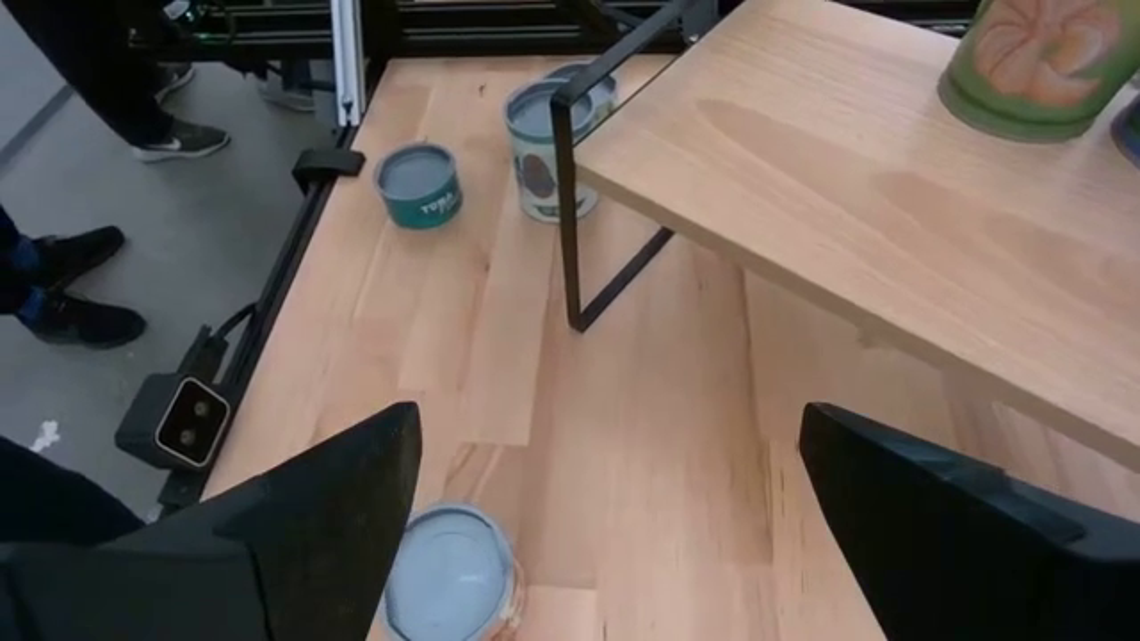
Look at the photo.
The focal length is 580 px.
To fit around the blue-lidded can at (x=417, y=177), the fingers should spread 5.8 centimetres.
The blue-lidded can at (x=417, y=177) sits 44.5 centimetres from the camera.
